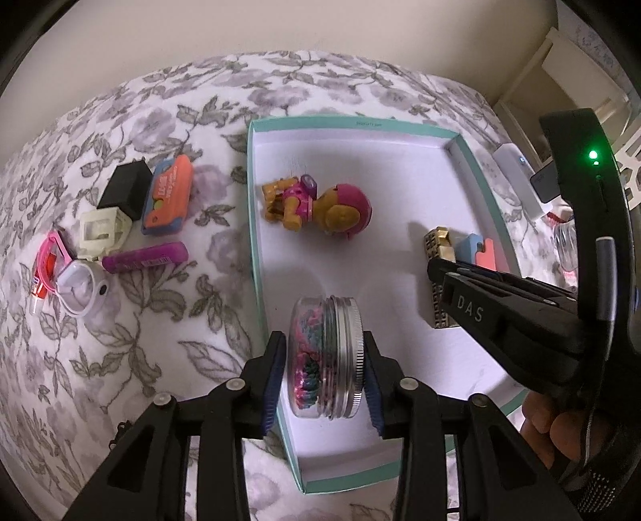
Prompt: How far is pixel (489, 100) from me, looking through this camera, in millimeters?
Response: About 360 millimeters from the camera.

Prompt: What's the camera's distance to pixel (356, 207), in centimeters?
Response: 15.8 centimeters.

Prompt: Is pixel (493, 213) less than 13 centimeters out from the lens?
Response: No

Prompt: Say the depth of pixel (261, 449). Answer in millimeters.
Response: I'd estimate 145 millimeters.

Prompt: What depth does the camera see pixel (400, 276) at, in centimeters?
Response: Close to 19.0 centimeters.

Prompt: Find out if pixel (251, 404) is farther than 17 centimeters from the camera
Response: No

